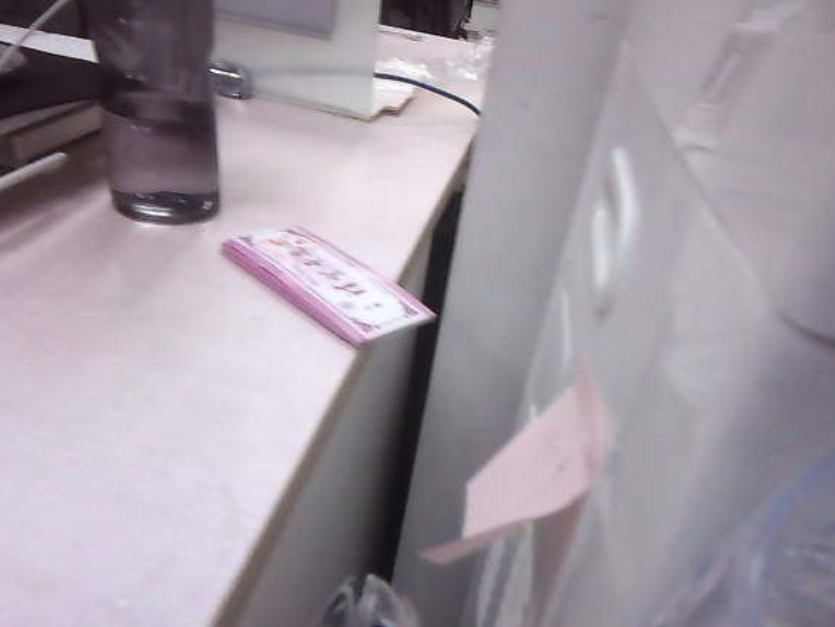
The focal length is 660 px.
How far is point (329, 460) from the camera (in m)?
0.319
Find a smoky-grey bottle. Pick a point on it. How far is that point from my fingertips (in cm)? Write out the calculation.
Where the fingertips would meet: at (355, 608), depth ≈ 9.5 cm
Smoky-grey bottle: at (151, 31), depth ≈ 38.4 cm
Ahead = object depth - fingertip depth = 38.4 - 9.5 = 28.9 cm
Right of the fingertips ≈ -14.5 cm
Down from the fingertips ≈ -21.5 cm
Total distance = sqrt(ahead^2 + right^2 + down^2) = sqrt(28.9^2 + (-14.5)^2 + (-21.5)^2) = 38.8 cm
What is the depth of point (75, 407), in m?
0.291
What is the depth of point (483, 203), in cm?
40.7
